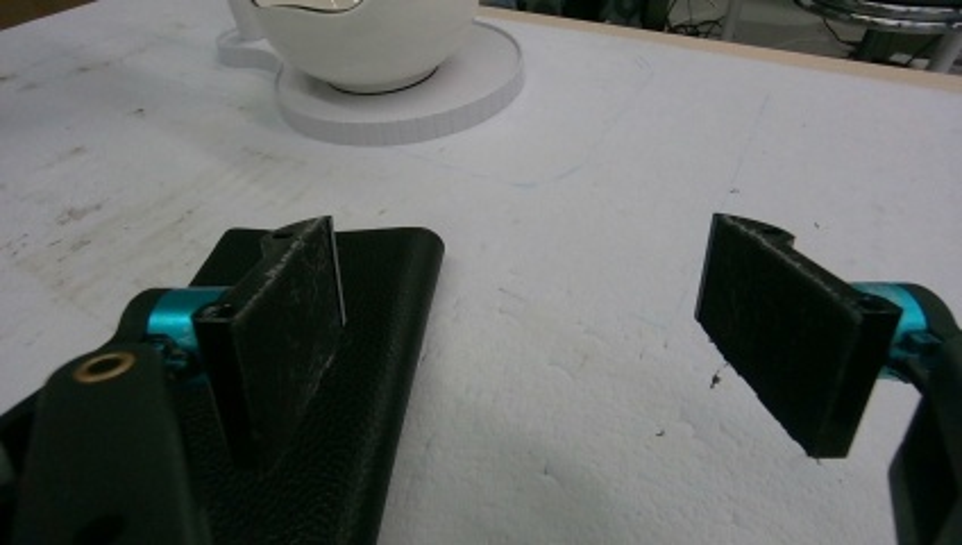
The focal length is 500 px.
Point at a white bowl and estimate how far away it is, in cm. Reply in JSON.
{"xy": [373, 44], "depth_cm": 26.2}
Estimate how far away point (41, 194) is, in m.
0.27
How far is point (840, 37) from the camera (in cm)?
178.7
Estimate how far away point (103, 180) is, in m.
0.28
